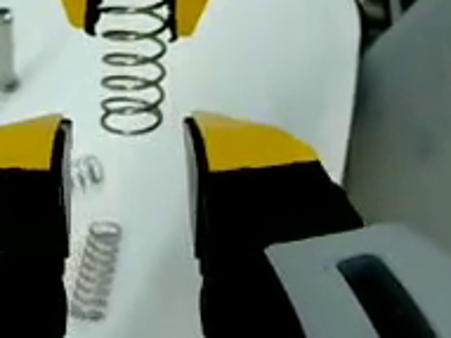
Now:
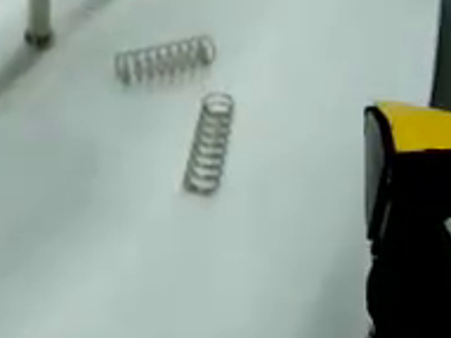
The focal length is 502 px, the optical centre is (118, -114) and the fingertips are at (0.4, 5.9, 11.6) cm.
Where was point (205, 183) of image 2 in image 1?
[93, 309]
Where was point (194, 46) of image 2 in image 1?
[83, 163]
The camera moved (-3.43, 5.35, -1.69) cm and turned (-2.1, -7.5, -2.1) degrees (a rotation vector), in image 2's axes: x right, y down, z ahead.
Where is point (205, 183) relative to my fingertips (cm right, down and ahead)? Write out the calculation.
Same point in image 1: (93, 309)
Lens distortion: too large to triangulate
Depth ~ 18.7 cm
Right of the camera ~ 3.7 cm
Down from the camera ~ 12.8 cm
From the fingertips = (right, down, depth) - fingertips = (3.7, 12.8, 18.7) - (0.4, 5.9, 11.6) = (3.3, 6.9, 7.1) cm
Between the fingers? no
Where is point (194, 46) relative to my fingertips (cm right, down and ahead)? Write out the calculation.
Same point in image 1: (83, 163)
Lens distortion: too large to triangulate
Depth ~ 26.8 cm
Right of the camera ~ 4.3 cm
Down from the camera ~ 8.9 cm
From the fingertips = (right, down, depth) - fingertips = (4.3, 8.9, 26.8) - (0.4, 5.9, 11.6) = (3.9, 3.0, 15.2) cm
Between the fingers? no
